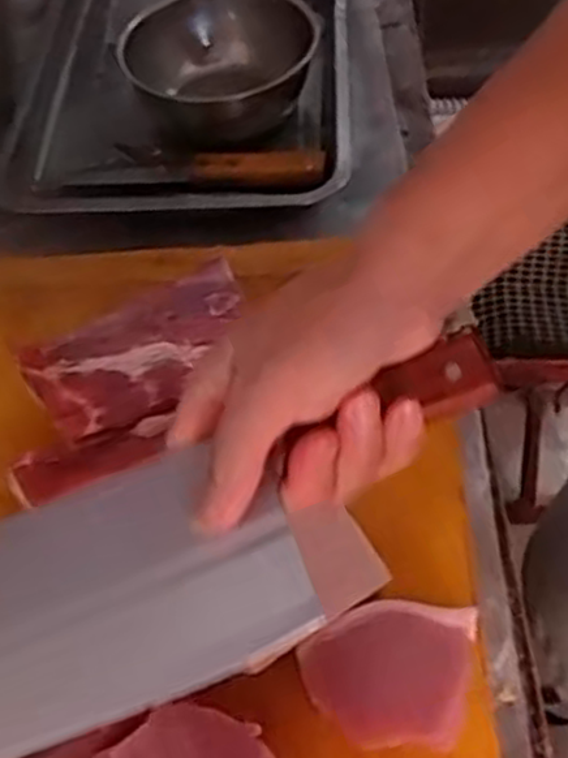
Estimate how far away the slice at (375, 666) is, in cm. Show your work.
Endpoints: (298, 665), (472, 665)
Physical size ≈ 8.6 cm
Size in the image = 472 − 298 = 174 px
Focal length ≈ 900 px
Distance = focal length × physical size / size in the image = 900 × 8.6 / 174 = 44.5 cm
